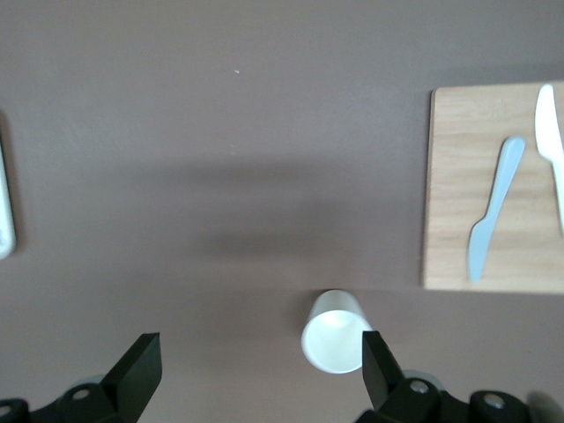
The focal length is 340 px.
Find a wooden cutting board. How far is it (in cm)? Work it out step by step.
Pixel: (472, 118)
Edges: (493, 85), (493, 290)
Apparent size = 290 - 85 = 205 px
Actual size: about 23.8 cm
Depth = focal length * actual size / apparent size = 340 * 23.8 / 205 = 39.5 cm
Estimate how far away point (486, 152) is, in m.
0.38
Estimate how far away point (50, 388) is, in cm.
54.0
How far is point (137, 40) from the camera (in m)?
0.42
